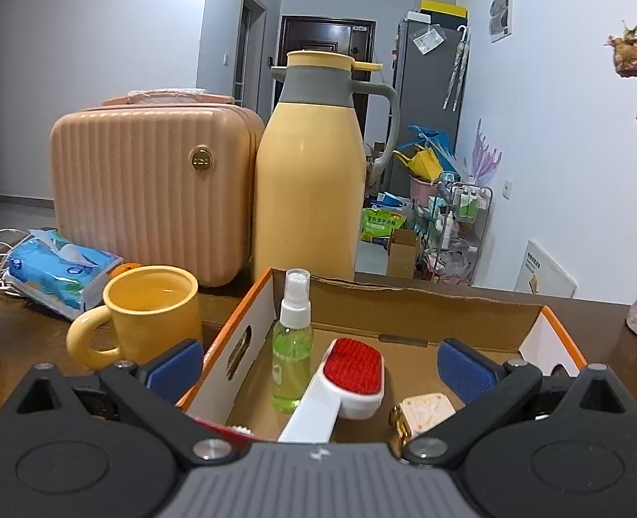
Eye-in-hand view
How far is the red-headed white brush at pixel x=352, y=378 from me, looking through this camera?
~26.4 cm
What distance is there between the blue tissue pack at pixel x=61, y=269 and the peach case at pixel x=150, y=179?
~15.6 cm
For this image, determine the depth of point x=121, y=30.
~217.5 cm
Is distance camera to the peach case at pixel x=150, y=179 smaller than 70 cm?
yes
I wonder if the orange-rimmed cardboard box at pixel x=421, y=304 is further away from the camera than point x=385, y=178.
no
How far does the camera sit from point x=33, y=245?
~36.7 cm
